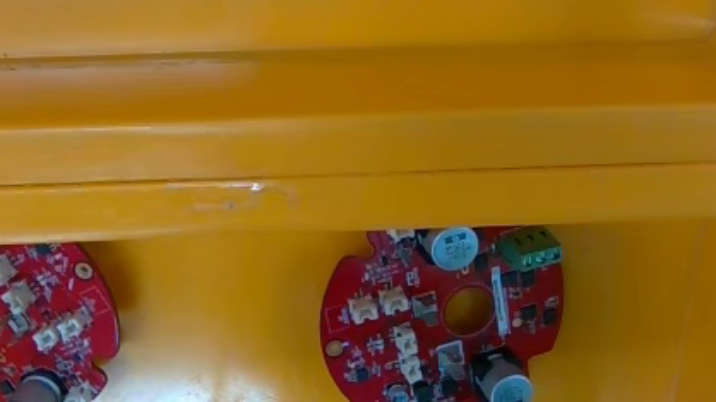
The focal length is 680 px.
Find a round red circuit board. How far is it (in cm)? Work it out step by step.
Position in the image: (441, 327)
Edge pixels: (320, 337), (559, 331)
Apparent size = sqrt((559 - 320)^2 + (337 - 331)^2) = 239 px
Actual size ≈ 9.0 cm
Depth = focal length * actual size / apparent size = 680 * 9.0 / 239 = 25.6 cm
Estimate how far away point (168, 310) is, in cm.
24.4
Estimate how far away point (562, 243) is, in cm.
24.4
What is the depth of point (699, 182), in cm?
16.8
